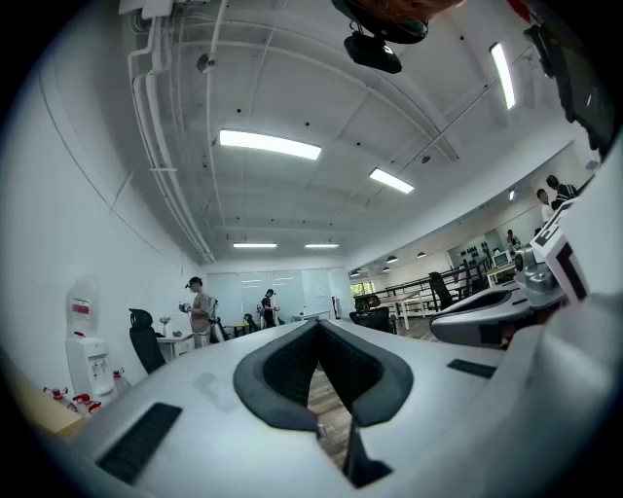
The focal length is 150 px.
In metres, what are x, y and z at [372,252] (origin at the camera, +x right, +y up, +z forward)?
(2.018, -0.143, 5.057)

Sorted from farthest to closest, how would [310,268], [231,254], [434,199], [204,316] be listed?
[310,268], [231,254], [434,199], [204,316]

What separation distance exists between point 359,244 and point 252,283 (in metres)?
4.192

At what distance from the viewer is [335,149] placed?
2.438 m

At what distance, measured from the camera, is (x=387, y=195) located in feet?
13.322

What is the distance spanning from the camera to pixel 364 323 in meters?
1.791

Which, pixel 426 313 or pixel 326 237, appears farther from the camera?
pixel 326 237

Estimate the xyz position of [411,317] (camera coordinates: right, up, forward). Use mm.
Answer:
(2828, -2059, 3677)

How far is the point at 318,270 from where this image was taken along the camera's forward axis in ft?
19.028

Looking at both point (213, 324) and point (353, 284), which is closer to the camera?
point (213, 324)

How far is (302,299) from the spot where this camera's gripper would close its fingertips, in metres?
5.243

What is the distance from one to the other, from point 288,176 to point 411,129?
2650 millimetres

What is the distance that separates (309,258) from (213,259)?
341.5cm

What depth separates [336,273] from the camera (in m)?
6.122

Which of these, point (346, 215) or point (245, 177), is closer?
point (245, 177)

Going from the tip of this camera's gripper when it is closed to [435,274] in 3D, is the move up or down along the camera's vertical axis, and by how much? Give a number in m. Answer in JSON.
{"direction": "down", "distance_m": 0.480}

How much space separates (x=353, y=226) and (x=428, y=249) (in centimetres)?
373.5

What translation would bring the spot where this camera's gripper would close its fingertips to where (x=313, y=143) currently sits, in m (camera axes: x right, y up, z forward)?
(-0.042, 1.901, 2.148)

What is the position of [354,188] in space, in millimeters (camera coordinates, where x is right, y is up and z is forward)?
(1030, 1599, 3661)

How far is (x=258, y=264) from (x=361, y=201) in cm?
395.2

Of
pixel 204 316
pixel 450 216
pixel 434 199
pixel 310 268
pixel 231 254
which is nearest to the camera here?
pixel 204 316

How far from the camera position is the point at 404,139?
2220mm

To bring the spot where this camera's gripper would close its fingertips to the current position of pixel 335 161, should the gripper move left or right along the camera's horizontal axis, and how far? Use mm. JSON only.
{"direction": "right", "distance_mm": 392}

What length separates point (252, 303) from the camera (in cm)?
425.9

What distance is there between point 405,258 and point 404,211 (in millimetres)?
2986

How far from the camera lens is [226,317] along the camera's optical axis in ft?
12.277

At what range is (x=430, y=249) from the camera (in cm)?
573.2
